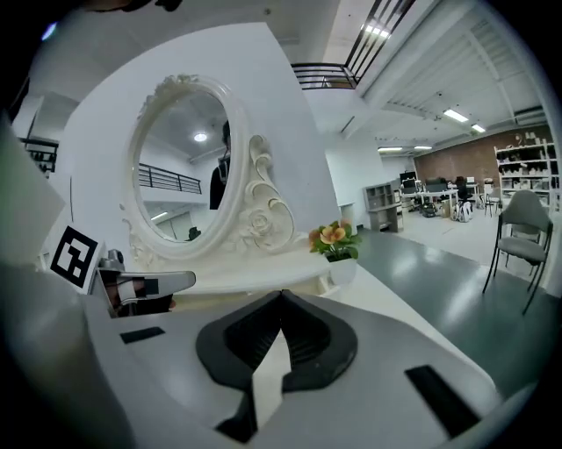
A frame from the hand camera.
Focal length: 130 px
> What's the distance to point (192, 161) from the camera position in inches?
approx. 129.4 inches
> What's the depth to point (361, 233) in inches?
approx. 115.4 inches
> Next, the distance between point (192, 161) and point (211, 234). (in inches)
approx. 169.0 inches
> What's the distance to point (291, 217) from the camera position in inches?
approx. 13.1 inches
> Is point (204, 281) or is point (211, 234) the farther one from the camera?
point (211, 234)
